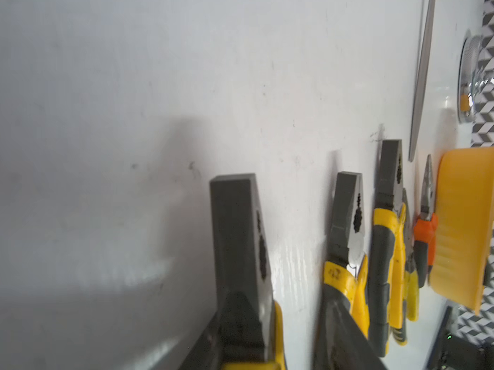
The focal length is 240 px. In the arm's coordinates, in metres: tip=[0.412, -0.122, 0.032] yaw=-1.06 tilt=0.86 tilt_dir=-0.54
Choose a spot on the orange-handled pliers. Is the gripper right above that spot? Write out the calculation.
Orange-handled pliers: at (426, 236)
Going straight down, the gripper lands at: (245, 292)
Error right in the image ~ 0.265 m
Error up in the image ~ -0.037 m (as if seen from straight overhead; perspective puts the point's pixel above the landing spot)
Image right, in the arm's axes = (cos(yaw), sin(yaw)) = (cos(-1.06), sin(-1.06)) = (0.489, -0.872)
Image up, in the arm's axes = (-sin(yaw), cos(yaw)) = (0.872, 0.489)
Move = error right * image right + error up * image up = 0.265 * (0.489, -0.872) + (-0.037) * (0.872, 0.489) = (0.097, -0.249) m
New position = tip + move = (0.412, -0.122) + (0.097, -0.249) = (0.509, -0.371) m
Length of the move = sqrt(0.097**2 + (-0.249)**2) = 0.267 m
Lined up (within 0.02 m)? 0.267 >= 0.02, so no
